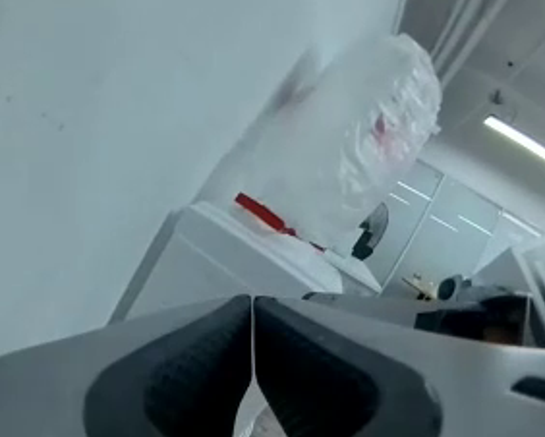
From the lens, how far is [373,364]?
0.073 metres

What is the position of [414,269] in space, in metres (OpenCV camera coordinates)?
(2.112, 0.806, 4.256)

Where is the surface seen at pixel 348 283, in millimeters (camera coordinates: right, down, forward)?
(379, 327, 1465)

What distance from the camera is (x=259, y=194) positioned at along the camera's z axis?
1.652ft

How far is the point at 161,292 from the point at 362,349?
439 mm

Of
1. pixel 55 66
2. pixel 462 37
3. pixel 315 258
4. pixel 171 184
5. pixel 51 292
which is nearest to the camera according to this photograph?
pixel 55 66

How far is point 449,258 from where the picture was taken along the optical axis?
415.8cm

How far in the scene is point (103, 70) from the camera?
0.656 ft

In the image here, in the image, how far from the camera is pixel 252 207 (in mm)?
496

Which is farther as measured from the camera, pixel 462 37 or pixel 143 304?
pixel 462 37

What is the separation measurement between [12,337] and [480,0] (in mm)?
2476

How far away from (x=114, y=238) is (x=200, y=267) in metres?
0.138

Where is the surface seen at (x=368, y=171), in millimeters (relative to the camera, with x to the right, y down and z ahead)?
(164, -77, 487)

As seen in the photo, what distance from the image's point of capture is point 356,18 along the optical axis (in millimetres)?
745

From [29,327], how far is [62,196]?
0.638ft

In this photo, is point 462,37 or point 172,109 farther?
point 462,37

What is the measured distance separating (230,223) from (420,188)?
419.1 centimetres

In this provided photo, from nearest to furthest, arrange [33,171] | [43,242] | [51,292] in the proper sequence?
[33,171] → [43,242] → [51,292]

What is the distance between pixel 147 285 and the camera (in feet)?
1.524

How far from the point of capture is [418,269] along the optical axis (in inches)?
167.30

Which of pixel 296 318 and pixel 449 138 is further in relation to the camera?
pixel 449 138

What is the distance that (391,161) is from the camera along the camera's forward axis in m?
0.506

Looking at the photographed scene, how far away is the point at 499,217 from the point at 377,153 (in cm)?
469.8
